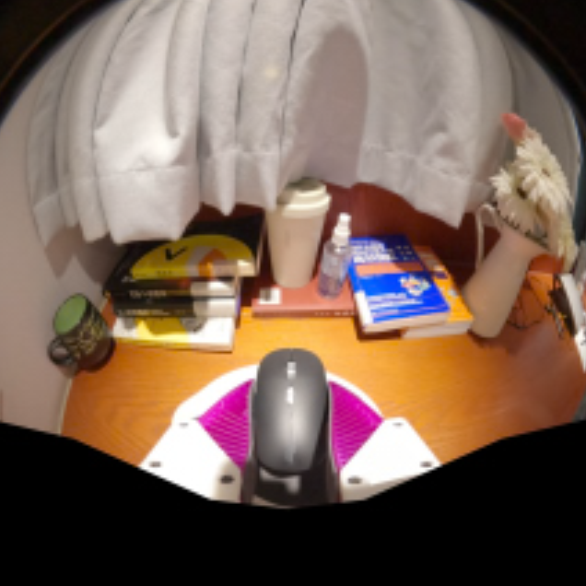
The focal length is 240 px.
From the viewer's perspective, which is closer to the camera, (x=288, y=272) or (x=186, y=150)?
(x=186, y=150)

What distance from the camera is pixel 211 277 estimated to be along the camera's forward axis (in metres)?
0.332

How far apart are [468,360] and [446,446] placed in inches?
6.42

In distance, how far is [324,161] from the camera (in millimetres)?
298

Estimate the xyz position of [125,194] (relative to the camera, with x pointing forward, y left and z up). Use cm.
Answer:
(16.3, 14.8, 8.7)

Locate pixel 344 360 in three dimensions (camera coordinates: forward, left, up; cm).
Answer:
(33.2, -7.3, -9.7)

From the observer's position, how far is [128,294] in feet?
1.059

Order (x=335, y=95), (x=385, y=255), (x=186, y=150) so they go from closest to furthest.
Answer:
(x=186, y=150), (x=335, y=95), (x=385, y=255)

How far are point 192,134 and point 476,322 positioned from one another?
1.630 feet

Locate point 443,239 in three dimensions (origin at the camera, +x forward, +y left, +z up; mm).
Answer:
(475, -352, 124)

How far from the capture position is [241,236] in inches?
14.93

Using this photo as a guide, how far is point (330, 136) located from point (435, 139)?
0.465ft

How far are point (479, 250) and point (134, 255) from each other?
26.01 inches

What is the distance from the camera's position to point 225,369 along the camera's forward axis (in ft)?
1.032

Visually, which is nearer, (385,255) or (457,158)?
(457,158)

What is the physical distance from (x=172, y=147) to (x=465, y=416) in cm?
47.8

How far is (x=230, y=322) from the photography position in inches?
13.29

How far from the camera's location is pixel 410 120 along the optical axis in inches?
10.19

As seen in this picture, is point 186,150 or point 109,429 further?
point 109,429

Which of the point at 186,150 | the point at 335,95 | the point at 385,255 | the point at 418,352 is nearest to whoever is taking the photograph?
the point at 186,150

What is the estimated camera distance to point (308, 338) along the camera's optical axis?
0.358 metres

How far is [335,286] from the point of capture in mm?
363

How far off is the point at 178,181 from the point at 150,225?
0.156 ft
